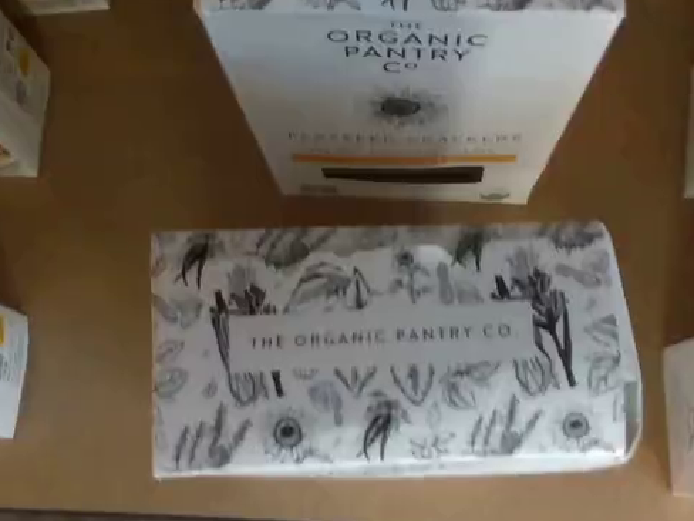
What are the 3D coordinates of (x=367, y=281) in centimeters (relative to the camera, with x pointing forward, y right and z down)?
(21.8, 0.5, 0.5)

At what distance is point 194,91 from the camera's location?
435mm

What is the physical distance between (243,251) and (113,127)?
9.24 inches

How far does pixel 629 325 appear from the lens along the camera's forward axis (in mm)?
218

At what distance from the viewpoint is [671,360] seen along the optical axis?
1.248 ft

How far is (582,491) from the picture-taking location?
15.13 inches

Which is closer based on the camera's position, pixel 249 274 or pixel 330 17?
pixel 249 274

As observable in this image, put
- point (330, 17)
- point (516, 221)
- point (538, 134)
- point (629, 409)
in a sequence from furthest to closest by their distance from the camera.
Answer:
1. point (516, 221)
2. point (538, 134)
3. point (330, 17)
4. point (629, 409)

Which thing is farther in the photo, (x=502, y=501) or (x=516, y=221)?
(x=516, y=221)

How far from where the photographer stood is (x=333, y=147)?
1.131ft

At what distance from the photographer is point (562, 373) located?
211 mm

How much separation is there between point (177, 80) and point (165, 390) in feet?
0.836

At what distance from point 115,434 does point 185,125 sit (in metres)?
0.155

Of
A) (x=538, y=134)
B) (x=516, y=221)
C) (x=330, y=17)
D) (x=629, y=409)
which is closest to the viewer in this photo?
(x=629, y=409)

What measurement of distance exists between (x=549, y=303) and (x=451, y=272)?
0.98 inches

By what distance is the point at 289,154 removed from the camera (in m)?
0.357

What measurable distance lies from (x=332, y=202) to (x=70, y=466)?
0.573 feet

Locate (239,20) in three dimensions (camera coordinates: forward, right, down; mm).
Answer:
(251, -31, -69)

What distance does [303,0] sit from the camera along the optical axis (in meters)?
0.245

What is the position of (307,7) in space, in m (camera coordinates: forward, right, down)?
(0.245, -0.011, -0.071)

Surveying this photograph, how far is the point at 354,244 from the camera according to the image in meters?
0.221

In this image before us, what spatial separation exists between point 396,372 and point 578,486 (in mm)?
207

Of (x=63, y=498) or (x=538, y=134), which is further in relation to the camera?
(x=63, y=498)
